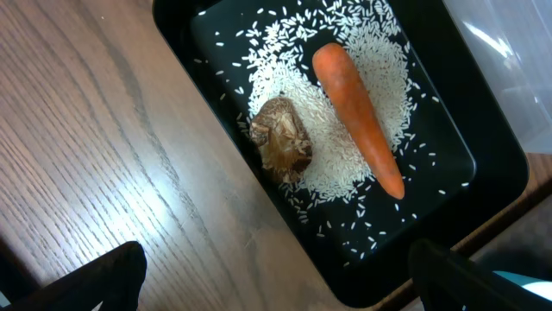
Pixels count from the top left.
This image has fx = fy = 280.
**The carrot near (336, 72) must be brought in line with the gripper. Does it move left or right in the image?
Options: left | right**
left

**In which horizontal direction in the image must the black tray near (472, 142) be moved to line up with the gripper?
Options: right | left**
left

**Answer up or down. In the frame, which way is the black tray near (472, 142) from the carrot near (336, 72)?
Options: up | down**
down

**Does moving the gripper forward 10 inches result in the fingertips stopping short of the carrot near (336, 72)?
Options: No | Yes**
No

